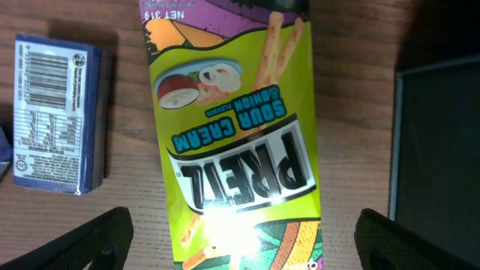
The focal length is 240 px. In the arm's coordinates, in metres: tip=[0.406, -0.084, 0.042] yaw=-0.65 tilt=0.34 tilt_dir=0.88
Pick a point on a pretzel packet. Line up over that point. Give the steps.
Pretzel packet: pixel (229, 46)
Where the gripper would land: (239, 200)
Error right in the picture ≈ -0.005 m
Error up in the picture ≈ 0.070 m
Picture right, in the arm's axes = (cos(yaw), sin(yaw)) = (cos(-0.65), sin(-0.65)) = (0.796, -0.605)
Picture up, in the arm's axes = (-sin(yaw), cos(yaw)) = (0.605, 0.796)
Move = error right * picture right + error up * picture up = -0.005 * (0.796, -0.605) + 0.070 * (0.605, 0.796) = (0.038, 0.059) m
New position = tip + move = (0.406, -0.084) + (0.038, 0.059) = (0.444, -0.025) m
Distance to move = sqrt(0.038^2 + 0.059^2) = 0.070 m
Lined up before moving (within 0.02 m)? 0.070 >= 0.02, so no
